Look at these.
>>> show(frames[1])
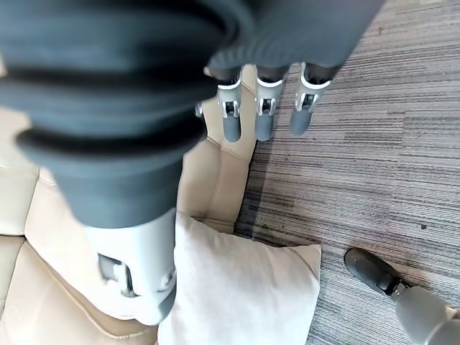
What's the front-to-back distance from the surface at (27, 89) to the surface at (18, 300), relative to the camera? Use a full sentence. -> With the surface at (27, 89) set to zero depth, the surface at (18, 300) sits at 612 mm.
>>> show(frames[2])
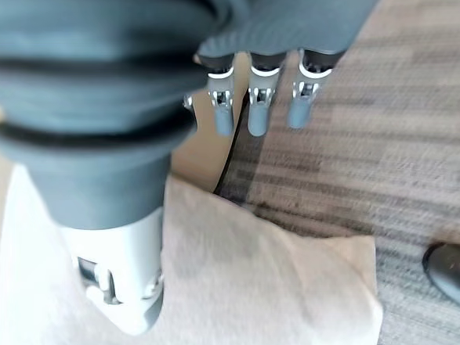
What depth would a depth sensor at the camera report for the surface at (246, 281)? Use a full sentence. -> The camera is separated from the surface at (246, 281) by 179 mm.
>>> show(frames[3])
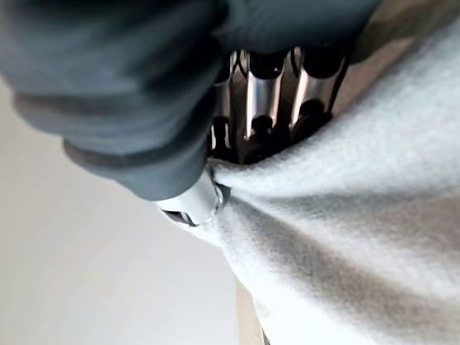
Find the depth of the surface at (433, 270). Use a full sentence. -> Looking through the camera, the surface at (433, 270) is about 92 mm away.
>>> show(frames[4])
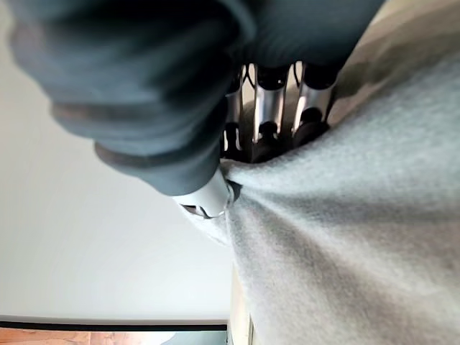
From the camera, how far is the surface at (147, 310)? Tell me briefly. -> The scene depth at the surface at (147, 310) is 891 mm.
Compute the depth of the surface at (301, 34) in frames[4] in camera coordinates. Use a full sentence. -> Along the camera's viewing axis, the surface at (301, 34) in frames[4] is 67 mm out.
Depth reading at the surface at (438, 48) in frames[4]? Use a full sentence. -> The scene depth at the surface at (438, 48) in frames[4] is 63 mm.
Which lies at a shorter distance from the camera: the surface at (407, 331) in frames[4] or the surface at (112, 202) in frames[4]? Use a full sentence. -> Of the surface at (112, 202) in frames[4] and the surface at (407, 331) in frames[4], the one nearer the lens is the surface at (407, 331) in frames[4].
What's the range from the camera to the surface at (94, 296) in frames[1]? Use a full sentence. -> The distance between the lens and the surface at (94, 296) in frames[1] is 467 mm.
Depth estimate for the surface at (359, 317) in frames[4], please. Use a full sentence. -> The range from the camera to the surface at (359, 317) in frames[4] is 100 mm.
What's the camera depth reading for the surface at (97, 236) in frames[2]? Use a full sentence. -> The depth of the surface at (97, 236) in frames[2] is 61 mm.
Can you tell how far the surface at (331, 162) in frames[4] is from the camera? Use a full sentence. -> By my estimate, the surface at (331, 162) in frames[4] is 91 mm from the camera.
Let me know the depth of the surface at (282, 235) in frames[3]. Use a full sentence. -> The distance between the lens and the surface at (282, 235) in frames[3] is 91 mm.
